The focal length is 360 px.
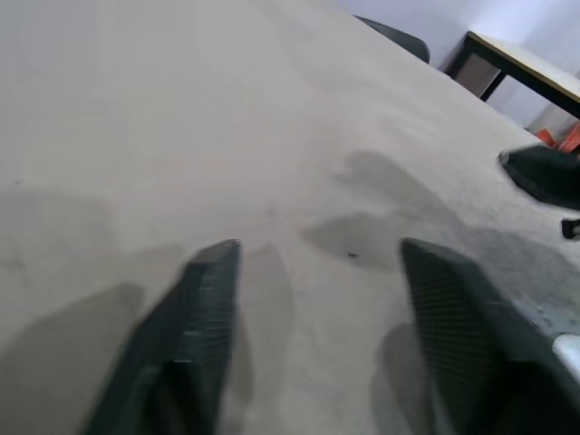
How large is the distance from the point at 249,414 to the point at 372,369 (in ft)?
0.153

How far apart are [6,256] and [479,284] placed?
0.417ft

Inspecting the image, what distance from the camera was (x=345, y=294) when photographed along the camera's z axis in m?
0.143

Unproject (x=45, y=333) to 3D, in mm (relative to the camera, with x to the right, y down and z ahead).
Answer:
(-65, 31, 92)

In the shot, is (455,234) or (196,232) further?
(455,234)

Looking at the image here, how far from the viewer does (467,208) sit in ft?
0.816

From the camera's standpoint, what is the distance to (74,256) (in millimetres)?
111

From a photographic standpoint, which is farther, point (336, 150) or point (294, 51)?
point (294, 51)

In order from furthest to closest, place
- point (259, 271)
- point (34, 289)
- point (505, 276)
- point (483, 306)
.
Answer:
point (505, 276) → point (259, 271) → point (34, 289) → point (483, 306)

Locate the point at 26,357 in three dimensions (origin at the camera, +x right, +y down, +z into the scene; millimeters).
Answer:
(-66, 35, 87)

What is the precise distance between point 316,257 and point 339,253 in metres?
0.014

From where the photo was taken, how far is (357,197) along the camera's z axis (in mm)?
203

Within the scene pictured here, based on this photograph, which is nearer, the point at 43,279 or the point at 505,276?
the point at 43,279

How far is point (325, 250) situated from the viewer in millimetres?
157

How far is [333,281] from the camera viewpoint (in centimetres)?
14.5

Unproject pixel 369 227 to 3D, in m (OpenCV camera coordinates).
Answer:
(0.040, 0.006, 0.185)

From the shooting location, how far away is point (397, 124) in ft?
1.011

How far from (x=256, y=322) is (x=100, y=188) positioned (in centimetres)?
7.8

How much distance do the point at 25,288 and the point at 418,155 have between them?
26.0cm

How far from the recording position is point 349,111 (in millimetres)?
286

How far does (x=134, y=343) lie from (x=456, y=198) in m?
0.239

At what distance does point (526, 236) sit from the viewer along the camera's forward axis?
0.827ft

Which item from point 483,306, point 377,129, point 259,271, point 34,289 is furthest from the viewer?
point 377,129
